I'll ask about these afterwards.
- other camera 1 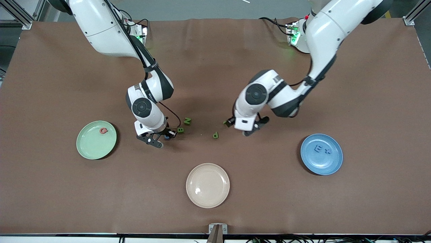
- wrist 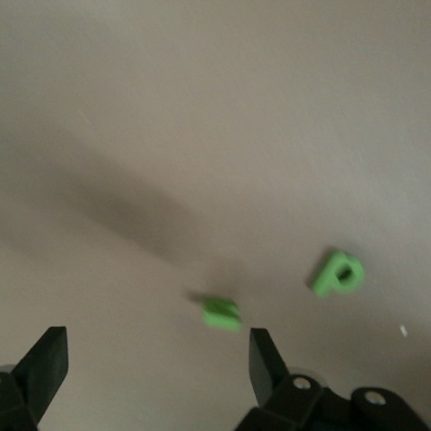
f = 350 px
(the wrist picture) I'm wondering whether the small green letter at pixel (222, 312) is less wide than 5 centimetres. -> Yes
